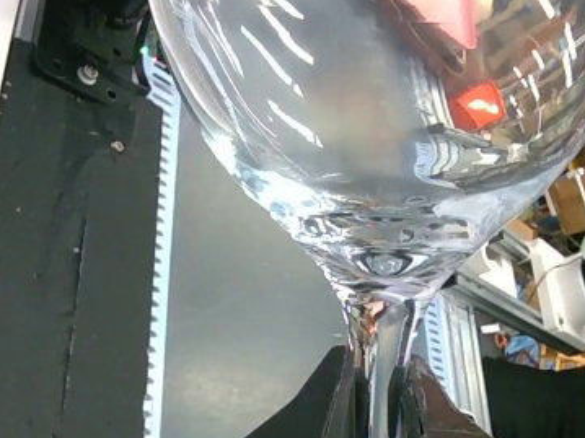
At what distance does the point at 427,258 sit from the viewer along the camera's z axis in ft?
0.357

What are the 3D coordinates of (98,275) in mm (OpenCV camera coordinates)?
(-123, 37, 423)

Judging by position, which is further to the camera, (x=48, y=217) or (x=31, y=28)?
(x=31, y=28)

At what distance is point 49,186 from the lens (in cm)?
42.7

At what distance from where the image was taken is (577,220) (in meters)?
3.109

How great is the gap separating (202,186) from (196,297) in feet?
0.320

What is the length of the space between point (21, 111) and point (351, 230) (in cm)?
38.2

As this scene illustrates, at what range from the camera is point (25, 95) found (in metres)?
0.443

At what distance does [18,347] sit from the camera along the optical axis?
369mm

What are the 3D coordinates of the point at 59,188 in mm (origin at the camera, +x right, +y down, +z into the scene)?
(-147, -19, 431)

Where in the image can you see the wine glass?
(395, 90)

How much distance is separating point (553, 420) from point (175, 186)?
665 mm

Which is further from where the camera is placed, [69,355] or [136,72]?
[136,72]

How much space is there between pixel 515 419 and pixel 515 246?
28.8cm

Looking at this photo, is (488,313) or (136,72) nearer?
(136,72)

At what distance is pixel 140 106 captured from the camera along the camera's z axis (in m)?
0.508

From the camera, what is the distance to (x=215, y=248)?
51.1 centimetres

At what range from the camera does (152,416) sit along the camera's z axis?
40.8 cm
